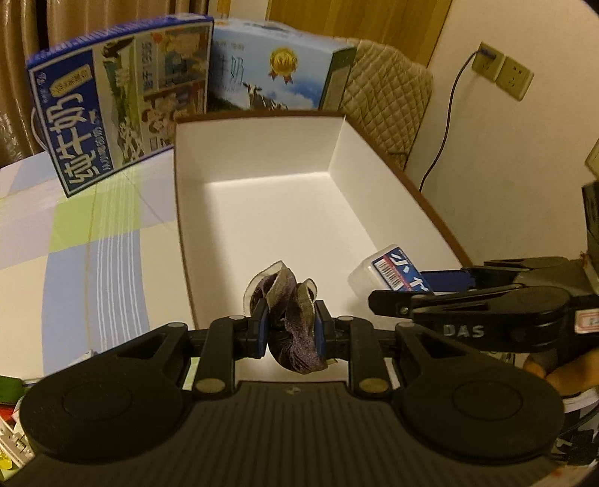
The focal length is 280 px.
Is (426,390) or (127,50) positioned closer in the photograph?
(426,390)

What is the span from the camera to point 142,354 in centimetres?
7.5

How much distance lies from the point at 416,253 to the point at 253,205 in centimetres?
22.5

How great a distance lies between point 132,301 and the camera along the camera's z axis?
270 millimetres

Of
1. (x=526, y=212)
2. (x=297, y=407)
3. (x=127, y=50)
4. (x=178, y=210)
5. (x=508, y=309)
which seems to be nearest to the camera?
(x=297, y=407)

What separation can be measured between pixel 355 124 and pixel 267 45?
185mm

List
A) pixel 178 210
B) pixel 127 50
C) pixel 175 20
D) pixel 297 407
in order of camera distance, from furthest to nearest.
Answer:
pixel 175 20
pixel 127 50
pixel 178 210
pixel 297 407

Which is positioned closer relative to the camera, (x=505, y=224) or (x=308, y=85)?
(x=308, y=85)

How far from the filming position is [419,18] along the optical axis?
0.507 metres

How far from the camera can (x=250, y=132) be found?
0.355 metres

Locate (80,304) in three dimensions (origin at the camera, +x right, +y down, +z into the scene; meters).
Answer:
(-0.246, 0.076, 0.248)

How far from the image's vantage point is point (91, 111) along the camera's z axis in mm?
279

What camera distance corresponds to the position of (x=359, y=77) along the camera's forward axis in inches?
21.91

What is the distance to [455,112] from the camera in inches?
24.81

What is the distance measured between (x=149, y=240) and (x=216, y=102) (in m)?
0.294

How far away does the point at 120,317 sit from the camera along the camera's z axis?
254 mm

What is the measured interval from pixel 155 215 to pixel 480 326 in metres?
0.376

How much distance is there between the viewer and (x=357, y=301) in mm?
324

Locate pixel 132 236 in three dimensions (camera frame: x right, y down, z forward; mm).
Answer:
(-209, -3, 321)

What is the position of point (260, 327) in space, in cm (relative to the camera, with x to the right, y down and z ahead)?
(-1.3, 3.4, 10.4)

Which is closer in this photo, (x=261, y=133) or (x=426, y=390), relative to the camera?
(x=426, y=390)

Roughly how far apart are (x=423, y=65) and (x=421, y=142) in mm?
248

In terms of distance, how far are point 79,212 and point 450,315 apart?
1.471 ft
